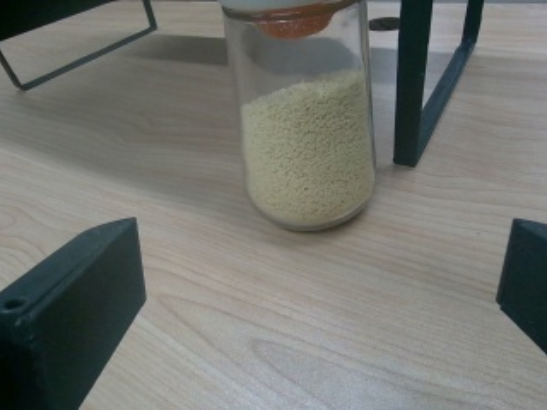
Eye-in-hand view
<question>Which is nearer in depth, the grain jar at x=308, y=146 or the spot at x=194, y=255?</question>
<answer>The grain jar at x=308, y=146</answer>
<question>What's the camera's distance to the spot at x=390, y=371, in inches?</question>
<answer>4.9 in</answer>
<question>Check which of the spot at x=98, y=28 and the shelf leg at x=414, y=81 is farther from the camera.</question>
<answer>The spot at x=98, y=28</answer>
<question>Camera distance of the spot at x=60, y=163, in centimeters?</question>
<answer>26.2 cm</answer>
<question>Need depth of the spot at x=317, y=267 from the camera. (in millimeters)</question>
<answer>164 mm</answer>
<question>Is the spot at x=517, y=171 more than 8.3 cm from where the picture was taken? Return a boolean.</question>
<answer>True</answer>
